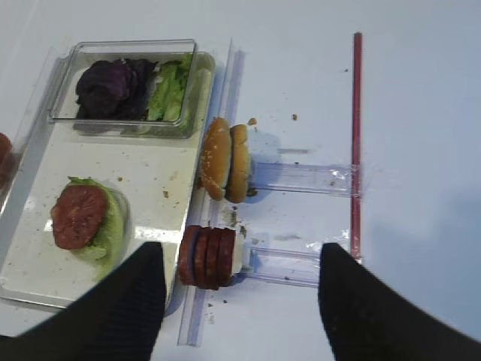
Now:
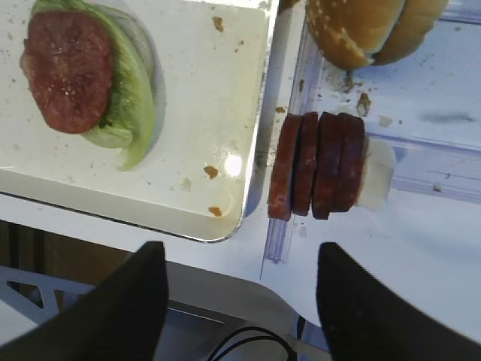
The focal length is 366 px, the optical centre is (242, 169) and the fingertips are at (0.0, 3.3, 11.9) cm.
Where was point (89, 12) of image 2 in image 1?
[97, 186]
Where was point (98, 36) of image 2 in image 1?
[99, 197]
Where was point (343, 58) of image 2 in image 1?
[214, 192]
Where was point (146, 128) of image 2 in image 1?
[116, 249]
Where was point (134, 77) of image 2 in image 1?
[114, 218]
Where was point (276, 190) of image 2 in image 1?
[182, 254]
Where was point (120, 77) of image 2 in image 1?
[106, 218]
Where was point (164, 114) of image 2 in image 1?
[128, 244]
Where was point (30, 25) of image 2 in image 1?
[63, 191]
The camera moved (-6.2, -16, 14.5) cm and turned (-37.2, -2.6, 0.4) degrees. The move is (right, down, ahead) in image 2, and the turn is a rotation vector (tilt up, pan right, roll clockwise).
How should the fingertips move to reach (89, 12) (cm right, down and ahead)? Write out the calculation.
Match in image 1: (97, 186)
Lens distortion: small
Corrected for the turn = (97, 186) rotated by (37.2, 2.6, -0.4) degrees = (88, -79)
Disparity in y = -79 - 12 = -91 px
Pixels from centre = -79 - 169 = -248 px
Depth = (focal length × move down - pixels from centre × move ahead) / disparity = (366 × (-16) - (-248) × 14.5) / (-91) = (-5856 - (-3596)) / (-91) = -2260 / (-91) = 24.8 cm
Right of the camera ≈ -10.2 cm
Down from the camera ≈ -10.5 cm
Offset = (right, down, depth) - fingertips = (-10.2, -10.5, 24.8) - (0.0, 3.3, 11.9) = (-10.2, -13.8, 12.9) cm
Would the fingertips close on that exact spot? no
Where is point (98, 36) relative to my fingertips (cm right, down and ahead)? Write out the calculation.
Match in image 1: (99, 197)
Lens distortion: small
Corrected for the turn = (99, 197) rotated by (37.2, 2.6, -0.4) degrees = (93, -64)
Disparity in y = -64 - 36 = -100 px
Pixels from centre = -64 - 169 = -233 px
Depth = (focal length × move down - pixels from centre × move ahead) / disparity = (366 × (-16) - (-233) × 14.5) / (-100) = (-5856 - (-3378.5)) / (-100) = -2477.5 / (-100) = 24.8 cm
Right of the camera = (x - centre x) × depth / focal length = (98 - 242) × 24.8 / 366 = -9.8 cm
Down from the camera = (y - centre y) × depth / focal length = (36 - 169) × 24.8 / 366 = -9.0 cm
Offset = (right, down, depth) - fingertips = (-9.8, -9.0, 24.8) - (0.0, 3.3, 11.9) = (-9.8, -12.3, 12.9) cm
Would the fingertips close on that exact spot? no
